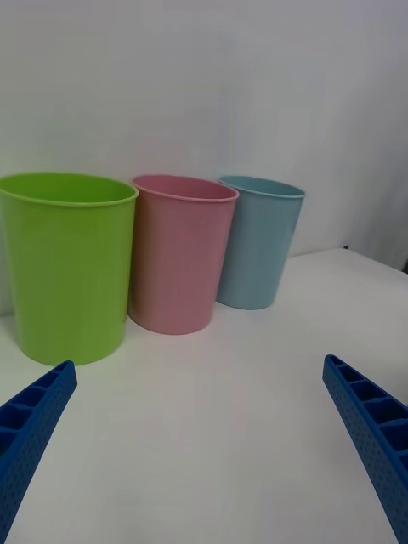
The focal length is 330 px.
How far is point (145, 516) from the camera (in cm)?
28.8
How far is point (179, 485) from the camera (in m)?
0.32
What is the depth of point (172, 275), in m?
0.49
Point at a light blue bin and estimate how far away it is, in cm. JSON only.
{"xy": [263, 223], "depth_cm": 57.0}
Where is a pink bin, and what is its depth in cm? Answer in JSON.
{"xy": [178, 239], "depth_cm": 46.6}
